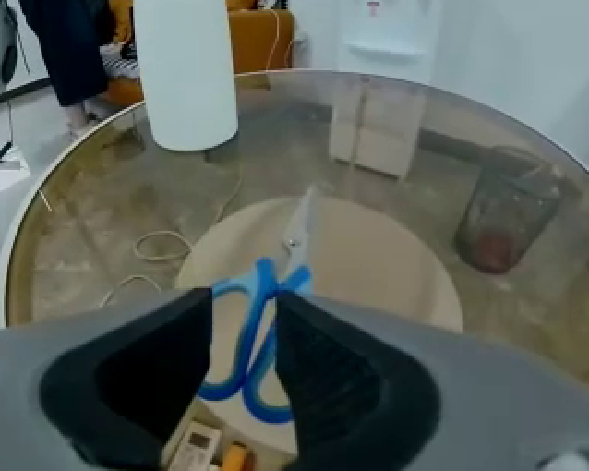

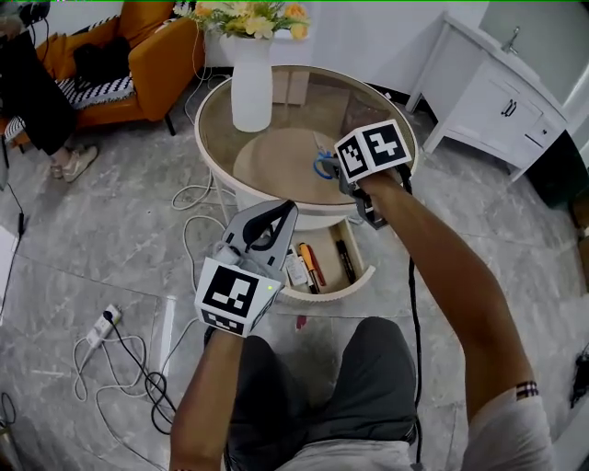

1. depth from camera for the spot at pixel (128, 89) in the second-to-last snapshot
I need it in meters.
approx. 0.889 m
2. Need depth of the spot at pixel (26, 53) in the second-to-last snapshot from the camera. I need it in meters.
approx. 1.477 m
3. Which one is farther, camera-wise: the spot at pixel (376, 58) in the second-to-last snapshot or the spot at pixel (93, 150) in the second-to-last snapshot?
the spot at pixel (376, 58) in the second-to-last snapshot
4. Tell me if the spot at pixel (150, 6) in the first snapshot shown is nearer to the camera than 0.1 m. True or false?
false
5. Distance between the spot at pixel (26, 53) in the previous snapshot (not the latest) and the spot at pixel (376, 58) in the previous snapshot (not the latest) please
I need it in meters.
approx. 3.047 m
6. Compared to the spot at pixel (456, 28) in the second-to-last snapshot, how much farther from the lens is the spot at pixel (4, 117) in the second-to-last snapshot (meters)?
approx. 0.547 m
